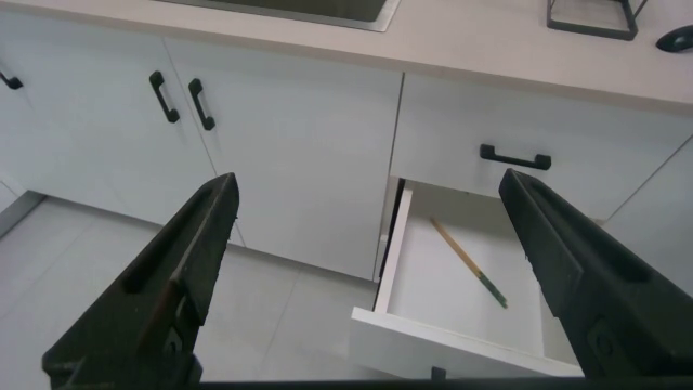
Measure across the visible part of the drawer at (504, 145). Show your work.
True size ≈ 37.8 cm
Edges: (398, 128), (654, 170)
Apparent size = √((654 − 398)² + (170 − 128)²) = 259 px
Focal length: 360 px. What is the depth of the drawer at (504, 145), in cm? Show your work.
Depth = focal length × true size / apparent size = 360 × 37.8 / 259 = 52.5 cm
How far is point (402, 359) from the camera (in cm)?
56.8
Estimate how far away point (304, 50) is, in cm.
50.0
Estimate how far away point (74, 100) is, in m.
0.760
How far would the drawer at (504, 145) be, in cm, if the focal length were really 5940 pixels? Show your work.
Depth = focal length × true size / apparent size = 5940 × 37.8 / 259 = 866.9 cm
